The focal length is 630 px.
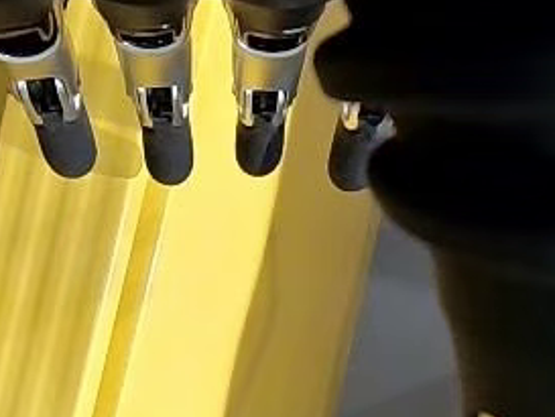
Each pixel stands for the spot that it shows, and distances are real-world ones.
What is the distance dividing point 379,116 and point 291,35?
0.024 m

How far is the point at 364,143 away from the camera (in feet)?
0.487

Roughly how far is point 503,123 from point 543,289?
14 mm

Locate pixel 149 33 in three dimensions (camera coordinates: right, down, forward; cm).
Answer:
(-2.5, -3.3, 12.5)

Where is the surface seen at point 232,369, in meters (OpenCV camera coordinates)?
(-0.017, 0.060, 0.232)

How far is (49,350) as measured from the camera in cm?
12.3

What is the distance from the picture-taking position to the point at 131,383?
15.1cm

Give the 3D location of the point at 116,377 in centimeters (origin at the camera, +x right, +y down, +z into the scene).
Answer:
(-3.6, 3.8, 13.8)

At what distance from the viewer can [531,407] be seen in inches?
2.41

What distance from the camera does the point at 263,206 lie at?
235 millimetres

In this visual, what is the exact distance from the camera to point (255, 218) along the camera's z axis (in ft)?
0.755

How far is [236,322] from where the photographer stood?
226 millimetres

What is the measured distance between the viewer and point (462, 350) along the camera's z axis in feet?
0.216

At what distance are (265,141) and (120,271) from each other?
0.164 ft

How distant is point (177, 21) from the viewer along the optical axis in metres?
0.125
